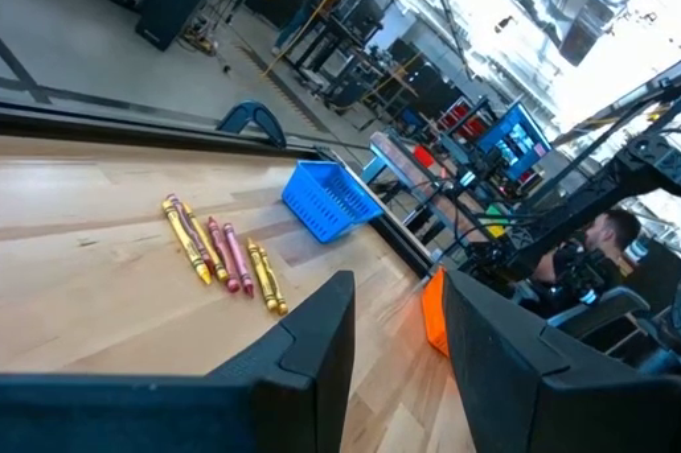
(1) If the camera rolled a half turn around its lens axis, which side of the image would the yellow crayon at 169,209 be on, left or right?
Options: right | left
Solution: right
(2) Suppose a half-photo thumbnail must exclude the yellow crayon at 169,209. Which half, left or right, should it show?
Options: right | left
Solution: right
